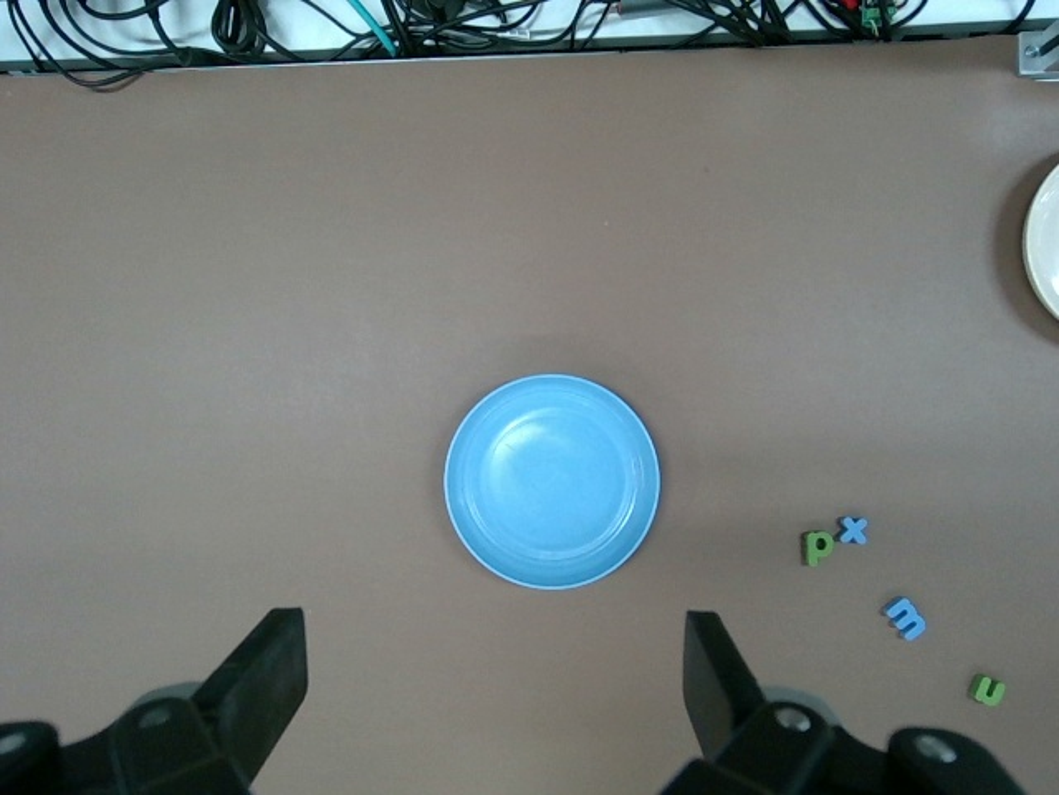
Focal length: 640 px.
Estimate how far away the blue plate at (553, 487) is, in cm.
59.5
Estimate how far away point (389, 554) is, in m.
0.622
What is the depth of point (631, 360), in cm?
62.1
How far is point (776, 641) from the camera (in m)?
0.616
